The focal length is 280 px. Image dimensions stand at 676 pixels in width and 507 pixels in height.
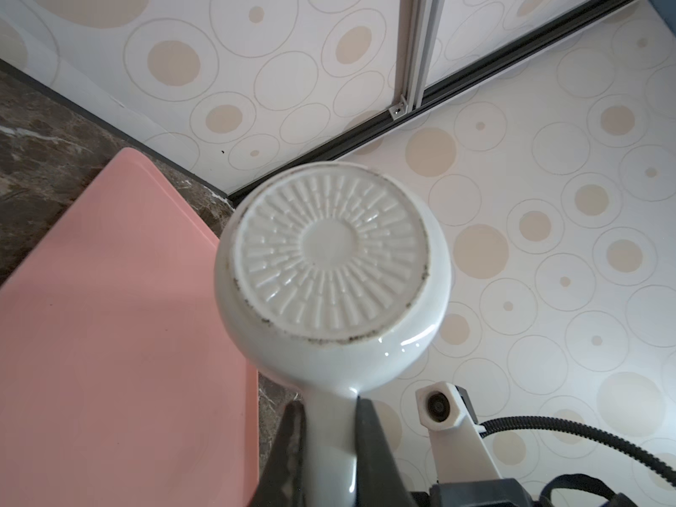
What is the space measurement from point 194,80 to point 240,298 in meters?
0.39

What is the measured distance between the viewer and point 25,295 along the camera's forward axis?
0.17 meters

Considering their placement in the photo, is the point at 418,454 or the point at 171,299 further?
the point at 418,454

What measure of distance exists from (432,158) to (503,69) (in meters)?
0.22

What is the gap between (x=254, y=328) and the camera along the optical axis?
0.270ft

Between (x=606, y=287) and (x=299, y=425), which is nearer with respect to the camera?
(x=299, y=425)

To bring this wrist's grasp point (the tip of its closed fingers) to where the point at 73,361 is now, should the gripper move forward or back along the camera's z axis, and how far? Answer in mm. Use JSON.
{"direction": "forward", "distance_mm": 91}

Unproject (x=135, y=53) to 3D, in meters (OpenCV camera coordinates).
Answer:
(-0.221, -0.204, 0.300)

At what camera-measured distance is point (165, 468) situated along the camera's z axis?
0.720ft

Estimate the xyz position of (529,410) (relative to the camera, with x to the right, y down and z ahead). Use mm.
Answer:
(360, 278, 550)

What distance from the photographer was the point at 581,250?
567mm

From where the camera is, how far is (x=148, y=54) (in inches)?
12.11

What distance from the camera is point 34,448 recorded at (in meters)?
0.15

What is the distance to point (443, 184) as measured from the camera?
61.5cm

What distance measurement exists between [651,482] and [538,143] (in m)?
0.60

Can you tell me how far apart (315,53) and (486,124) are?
408 mm

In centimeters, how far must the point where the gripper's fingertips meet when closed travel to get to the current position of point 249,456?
28.7

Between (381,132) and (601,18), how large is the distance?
47.9 cm

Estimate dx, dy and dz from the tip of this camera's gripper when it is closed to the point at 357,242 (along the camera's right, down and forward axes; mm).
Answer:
(11, -54, 4)

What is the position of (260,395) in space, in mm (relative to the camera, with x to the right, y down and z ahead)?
(-111, 189, 401)

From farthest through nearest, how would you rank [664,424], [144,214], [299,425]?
[664,424], [144,214], [299,425]

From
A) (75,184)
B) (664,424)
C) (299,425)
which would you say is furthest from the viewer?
(664,424)

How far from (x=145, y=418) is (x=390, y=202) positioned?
25.0cm

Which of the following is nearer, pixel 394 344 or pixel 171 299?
pixel 394 344

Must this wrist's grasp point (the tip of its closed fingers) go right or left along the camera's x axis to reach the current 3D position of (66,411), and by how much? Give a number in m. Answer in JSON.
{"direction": "left", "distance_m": 0.166}

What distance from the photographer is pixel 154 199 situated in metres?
0.33

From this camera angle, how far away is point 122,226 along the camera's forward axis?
0.27 m
